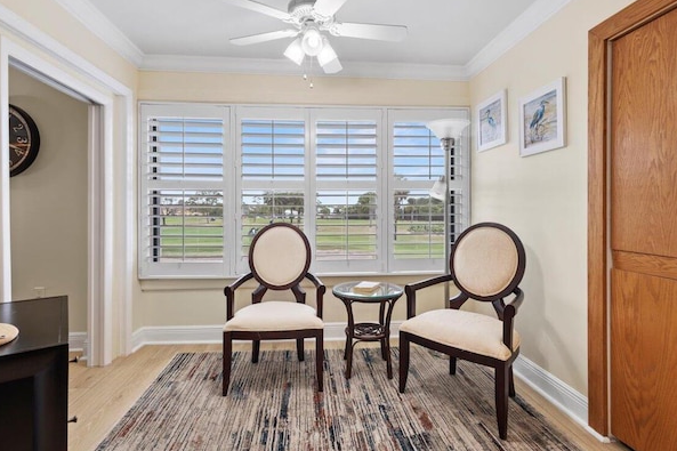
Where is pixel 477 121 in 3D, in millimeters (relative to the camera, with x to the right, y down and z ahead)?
(1258, -942, 3409)

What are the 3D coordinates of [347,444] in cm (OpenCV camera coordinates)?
(5, 112, 194)

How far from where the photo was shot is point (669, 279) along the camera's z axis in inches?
66.3

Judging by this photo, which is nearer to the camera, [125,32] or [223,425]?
[223,425]

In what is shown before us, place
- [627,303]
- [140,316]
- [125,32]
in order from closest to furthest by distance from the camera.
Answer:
[627,303] < [125,32] < [140,316]

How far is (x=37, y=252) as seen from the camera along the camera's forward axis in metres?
3.08

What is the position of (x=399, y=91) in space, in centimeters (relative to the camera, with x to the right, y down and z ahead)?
(56, -125, 351)

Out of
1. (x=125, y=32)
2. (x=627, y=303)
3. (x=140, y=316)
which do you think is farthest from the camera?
(x=140, y=316)

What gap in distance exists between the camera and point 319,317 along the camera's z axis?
267cm

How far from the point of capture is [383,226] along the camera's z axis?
3.51 meters

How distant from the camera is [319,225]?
345 cm

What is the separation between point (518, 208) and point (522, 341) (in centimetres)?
98

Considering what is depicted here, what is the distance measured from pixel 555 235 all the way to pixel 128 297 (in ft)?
10.7

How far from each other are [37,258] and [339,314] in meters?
2.61

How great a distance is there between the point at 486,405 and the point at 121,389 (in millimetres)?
2387

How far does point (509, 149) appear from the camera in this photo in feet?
9.53

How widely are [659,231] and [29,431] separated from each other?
2.60 m

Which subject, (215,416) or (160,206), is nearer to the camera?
(215,416)

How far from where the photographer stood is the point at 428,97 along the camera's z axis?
3546mm

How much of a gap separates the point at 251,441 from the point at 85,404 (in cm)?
118

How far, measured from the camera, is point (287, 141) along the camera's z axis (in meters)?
3.39

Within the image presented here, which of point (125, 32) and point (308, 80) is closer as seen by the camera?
point (125, 32)

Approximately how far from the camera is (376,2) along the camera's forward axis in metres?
2.41
